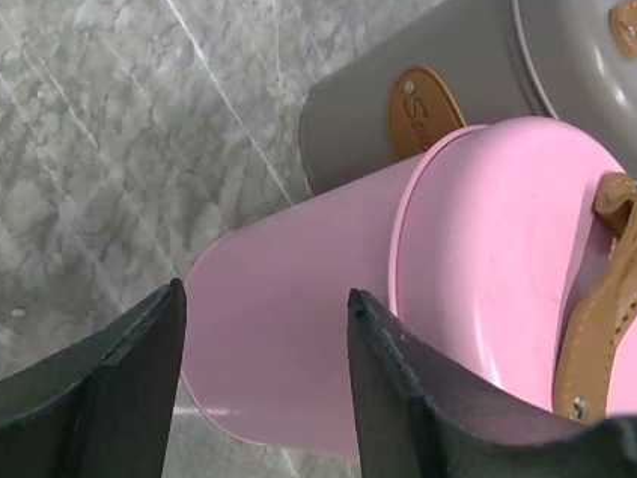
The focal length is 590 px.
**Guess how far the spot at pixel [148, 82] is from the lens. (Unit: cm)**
27.4

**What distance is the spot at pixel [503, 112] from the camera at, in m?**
0.222

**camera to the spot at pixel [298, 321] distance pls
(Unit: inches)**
7.3

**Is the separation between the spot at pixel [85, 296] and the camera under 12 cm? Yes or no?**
no

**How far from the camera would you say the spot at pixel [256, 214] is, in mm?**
296

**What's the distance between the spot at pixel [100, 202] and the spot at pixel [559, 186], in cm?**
18.2

